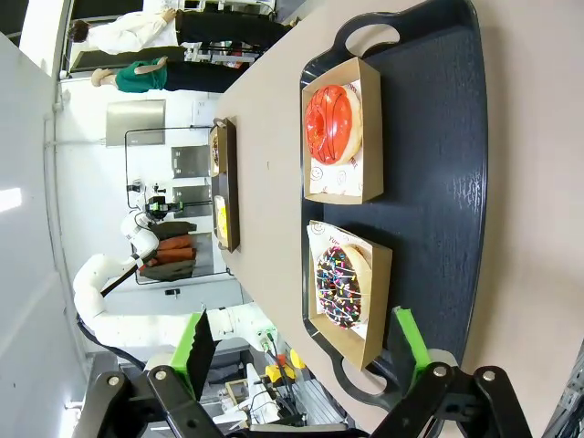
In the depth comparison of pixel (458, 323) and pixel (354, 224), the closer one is pixel (458, 323).
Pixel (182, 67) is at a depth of 2.45 m.
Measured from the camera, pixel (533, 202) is 0.18 m away.
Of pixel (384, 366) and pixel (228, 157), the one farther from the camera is pixel (228, 157).
